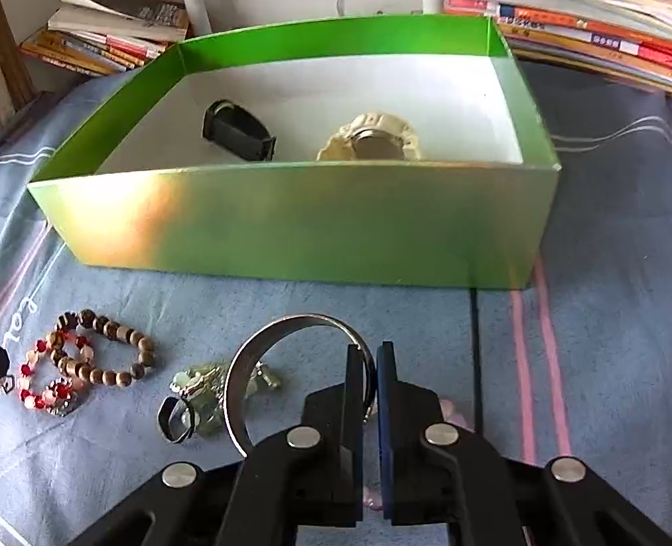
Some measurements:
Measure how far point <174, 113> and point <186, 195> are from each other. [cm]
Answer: Estimated: 20.0 centimeters.
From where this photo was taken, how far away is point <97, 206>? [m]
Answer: Point <97, 206> sits about 0.190 meters away.
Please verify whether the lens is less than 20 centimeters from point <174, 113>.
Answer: nope
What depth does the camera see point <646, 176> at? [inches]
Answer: The depth is 8.5 inches.
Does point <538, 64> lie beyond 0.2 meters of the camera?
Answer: yep
